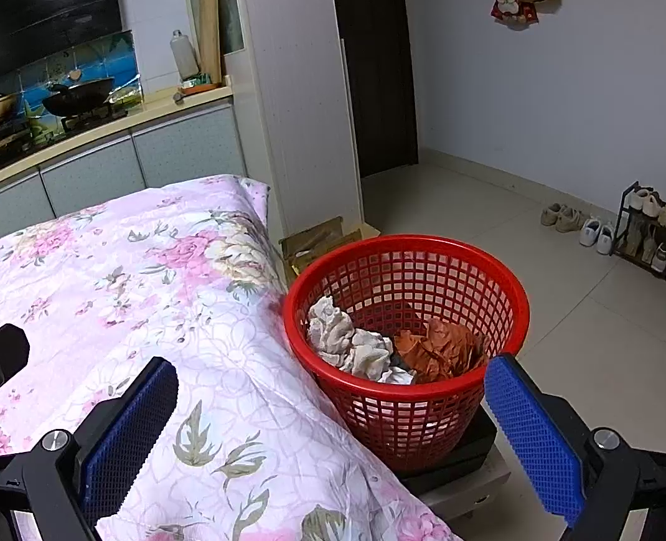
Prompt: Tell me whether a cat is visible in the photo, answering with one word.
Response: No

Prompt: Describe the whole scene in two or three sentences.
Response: A bed with a pink and white floral cover fills the left side, with a red perforated basket of crumpled items beside it. Behind the bed is a kitchen counter with a stove and a dark wok, and a dark doorway stands near the middle. Shoes sit on the tiled floor and on a small rack along the wall at the right.

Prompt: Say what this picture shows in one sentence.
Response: A robot gripper with blue pads is reaching toward a bed with a floral cover and a red plastic basket holding crumpled white and brown items.

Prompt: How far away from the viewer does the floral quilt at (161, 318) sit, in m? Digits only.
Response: 0.30

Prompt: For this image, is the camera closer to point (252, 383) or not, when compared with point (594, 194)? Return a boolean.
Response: True

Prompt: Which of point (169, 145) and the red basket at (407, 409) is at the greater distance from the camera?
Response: point (169, 145)

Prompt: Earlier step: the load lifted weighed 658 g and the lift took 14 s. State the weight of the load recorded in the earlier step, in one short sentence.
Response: The load weighed 658 g.

